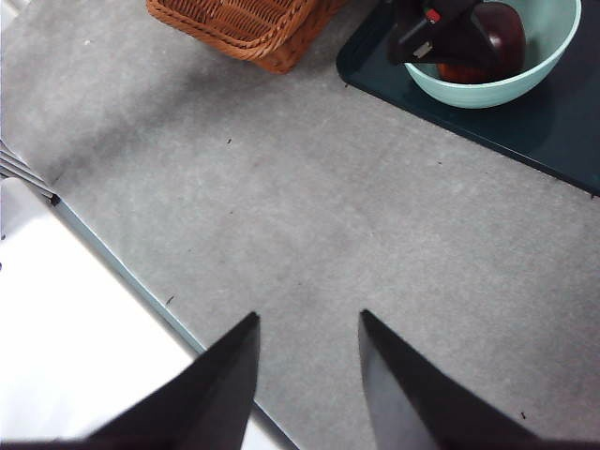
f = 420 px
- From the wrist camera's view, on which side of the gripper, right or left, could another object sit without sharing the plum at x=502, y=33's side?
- Left.
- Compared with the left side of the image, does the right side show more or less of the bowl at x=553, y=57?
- More.
